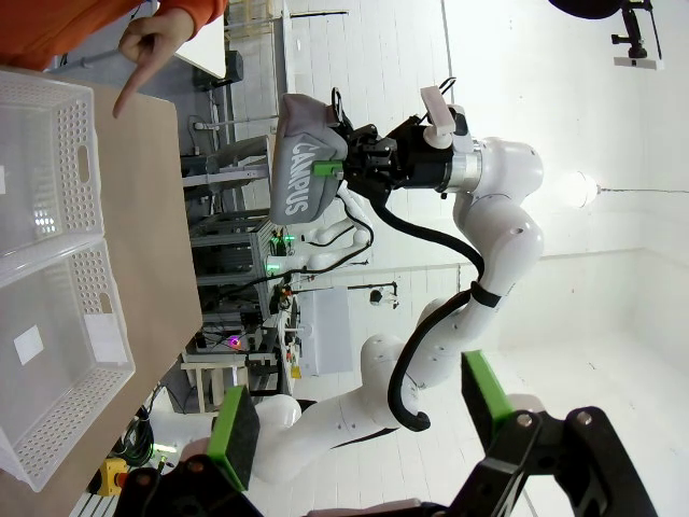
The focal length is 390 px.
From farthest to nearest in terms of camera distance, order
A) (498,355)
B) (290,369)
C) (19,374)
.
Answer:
1. (498,355)
2. (290,369)
3. (19,374)

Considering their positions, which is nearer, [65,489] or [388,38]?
[65,489]

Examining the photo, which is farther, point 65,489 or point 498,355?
point 498,355

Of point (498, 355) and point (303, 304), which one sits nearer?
point (303, 304)

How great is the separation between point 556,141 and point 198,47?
376.8 centimetres

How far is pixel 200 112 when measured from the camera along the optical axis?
10.241 ft

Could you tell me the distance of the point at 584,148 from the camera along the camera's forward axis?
11.484 feet

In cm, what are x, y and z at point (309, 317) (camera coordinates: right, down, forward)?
(-18.8, 35.1, 271.1)

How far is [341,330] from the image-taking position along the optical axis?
8.945 ft

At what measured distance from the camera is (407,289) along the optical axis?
12.915 feet

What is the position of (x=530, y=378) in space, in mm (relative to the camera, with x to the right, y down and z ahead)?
(2015, 1160, 3612)

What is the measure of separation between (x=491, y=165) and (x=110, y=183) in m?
0.63

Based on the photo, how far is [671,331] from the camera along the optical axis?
10.280 ft

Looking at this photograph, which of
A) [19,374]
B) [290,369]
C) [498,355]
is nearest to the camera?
[19,374]

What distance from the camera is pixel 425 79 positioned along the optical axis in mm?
3465

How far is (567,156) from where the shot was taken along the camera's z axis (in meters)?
3.55

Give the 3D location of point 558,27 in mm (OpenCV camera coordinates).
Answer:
(2360, -2548, 3122)

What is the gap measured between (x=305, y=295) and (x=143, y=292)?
6.483ft

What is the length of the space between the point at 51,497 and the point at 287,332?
7.511ft

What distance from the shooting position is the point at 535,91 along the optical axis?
11.098 ft

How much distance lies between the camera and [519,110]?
346.4cm

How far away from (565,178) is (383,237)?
6.925 feet

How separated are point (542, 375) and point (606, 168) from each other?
2394 mm
